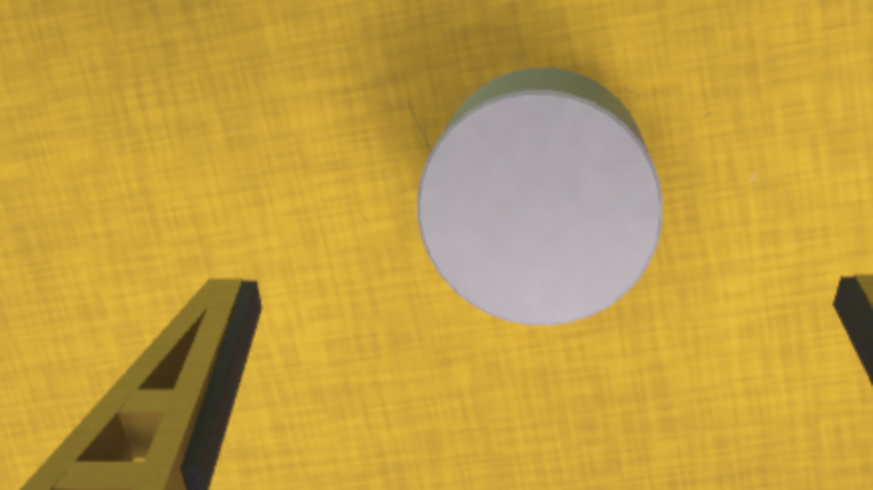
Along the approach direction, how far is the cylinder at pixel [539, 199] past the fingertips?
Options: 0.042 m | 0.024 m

0.024 m

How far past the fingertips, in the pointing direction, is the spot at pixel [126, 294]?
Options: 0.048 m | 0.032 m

0.048 m

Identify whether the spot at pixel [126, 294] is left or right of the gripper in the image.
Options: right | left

left

